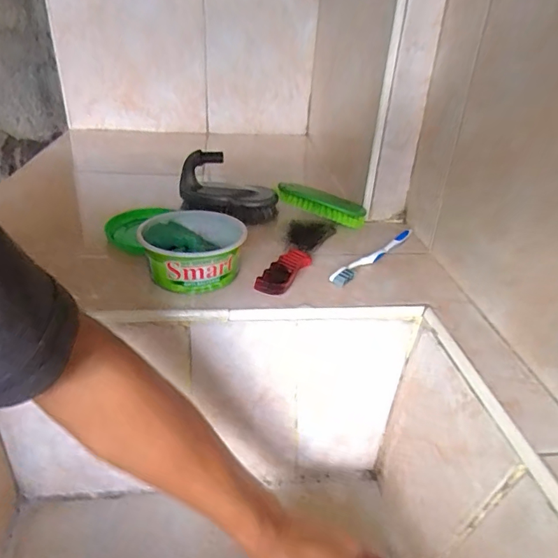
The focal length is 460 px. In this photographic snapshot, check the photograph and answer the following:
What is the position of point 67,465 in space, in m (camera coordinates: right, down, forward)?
(-0.207, 0.182, 0.445)

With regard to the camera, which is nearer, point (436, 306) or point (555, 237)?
point (555, 237)

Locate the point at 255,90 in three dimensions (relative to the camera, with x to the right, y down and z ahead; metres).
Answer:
(-0.057, -0.448, 1.080)

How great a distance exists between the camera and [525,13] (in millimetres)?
421

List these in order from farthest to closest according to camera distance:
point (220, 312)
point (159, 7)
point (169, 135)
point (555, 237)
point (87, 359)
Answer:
point (169, 135), point (159, 7), point (220, 312), point (555, 237), point (87, 359)

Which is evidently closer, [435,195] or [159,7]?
[435,195]

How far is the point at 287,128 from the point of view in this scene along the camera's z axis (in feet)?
3.681

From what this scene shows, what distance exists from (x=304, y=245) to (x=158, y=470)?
323mm

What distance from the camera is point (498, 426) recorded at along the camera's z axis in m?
0.344

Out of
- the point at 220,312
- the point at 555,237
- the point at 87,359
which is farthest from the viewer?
the point at 220,312

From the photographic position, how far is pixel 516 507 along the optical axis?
315mm

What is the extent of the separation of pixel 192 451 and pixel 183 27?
0.980m

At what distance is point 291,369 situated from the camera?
1.533 feet

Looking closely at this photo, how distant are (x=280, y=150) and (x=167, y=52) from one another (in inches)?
13.16

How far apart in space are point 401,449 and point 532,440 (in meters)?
0.151

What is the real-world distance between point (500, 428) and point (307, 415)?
19.0cm

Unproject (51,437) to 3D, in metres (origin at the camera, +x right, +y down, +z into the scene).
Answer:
(-0.220, 0.153, 0.440)

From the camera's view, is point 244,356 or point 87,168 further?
point 87,168

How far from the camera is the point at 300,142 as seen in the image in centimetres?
111.0

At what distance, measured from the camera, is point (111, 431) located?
294 mm

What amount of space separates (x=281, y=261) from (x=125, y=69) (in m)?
0.781

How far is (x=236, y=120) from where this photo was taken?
1.111 m

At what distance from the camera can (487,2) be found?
1.556 feet
